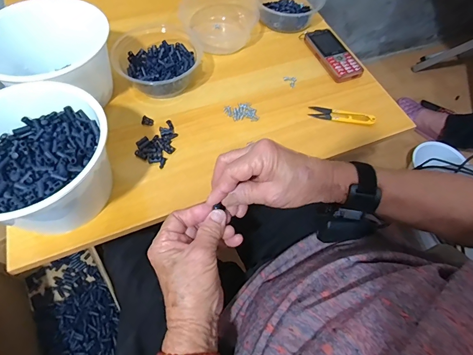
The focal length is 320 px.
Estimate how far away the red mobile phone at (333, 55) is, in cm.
60.0
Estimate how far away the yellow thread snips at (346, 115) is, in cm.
52.5
